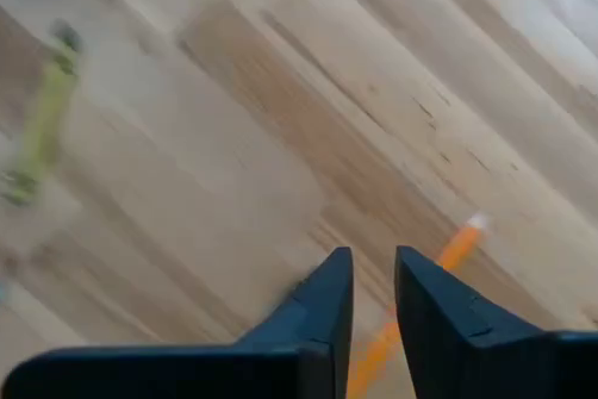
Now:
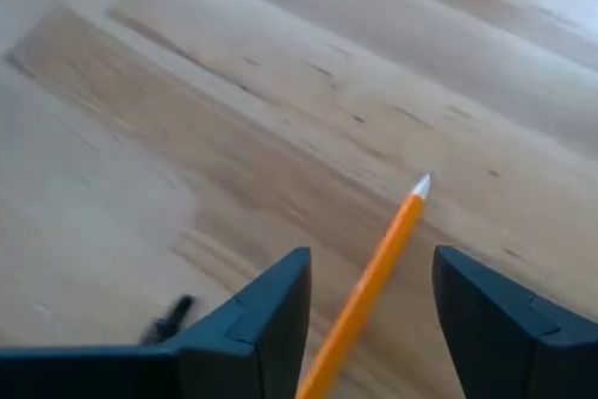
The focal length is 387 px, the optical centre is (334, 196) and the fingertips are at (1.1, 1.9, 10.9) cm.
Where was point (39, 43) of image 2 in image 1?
[208, 34]
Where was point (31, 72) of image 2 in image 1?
[201, 62]
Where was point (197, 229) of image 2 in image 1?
[326, 221]
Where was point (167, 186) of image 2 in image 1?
[305, 183]
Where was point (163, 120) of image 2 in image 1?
[304, 127]
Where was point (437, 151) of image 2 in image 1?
[492, 193]
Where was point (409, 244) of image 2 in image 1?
[464, 258]
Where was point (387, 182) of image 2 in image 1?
[454, 209]
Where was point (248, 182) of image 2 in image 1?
[362, 192]
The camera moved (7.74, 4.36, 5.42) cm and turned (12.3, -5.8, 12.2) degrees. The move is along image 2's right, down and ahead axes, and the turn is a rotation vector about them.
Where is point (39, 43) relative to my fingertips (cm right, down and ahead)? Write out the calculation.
In image 1: (208, 34)
Lens distortion: small
Without the rotation = (208, 34) rotated by (-12.3, 5.8, -12.2) degrees = (235, 151)
Shift in x = 235 - 39 = 196 px
Pixels from centre = 235 - 334 = -99 px
Depth = (focal length * move right - pixels from centre * move ahead) / shift = (387 * 7.74 - (-99) * 5.42) / 196 = (2995.38 - (-536.58)) / 196 = 3531.96 / 196 = 18.0 cm
Right of the camera: about -13.9 cm
Down from the camera: about -7.3 cm
From the fingertips = (right, down, depth) - fingertips = (-13.9, -7.3, 18.0) - (1.1, 1.9, 10.9) = (-15.0, -9.2, 7.1) cm
Is that point where the fingertips would close? no
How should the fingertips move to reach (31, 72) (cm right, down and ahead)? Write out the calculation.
In image 1: (201, 62)
Lens distortion: small
Without the rotation = (201, 62) rotated by (-12.3, 5.8, -12.2) degrees = (233, 176)
Shift in x = 233 - 31 = 202 px
Pixels from centre = 233 - 334 = -101 px
Depth = (focal length * move right - pixels from centre * move ahead) / shift = (387 * 7.74 - (-101) * 5.42) / 202 = (2995.38 - (-547.42)) / 202 = 3542.8 / 202 = 17.5 cm
Right of the camera: about -13.9 cm
Down from the camera: about -5.7 cm
From the fingertips = (right, down, depth) - fingertips = (-13.9, -5.7, 17.5) - (1.1, 1.9, 10.9) = (-15.0, -7.6, 6.6) cm
Is that point where the fingertips would close? no
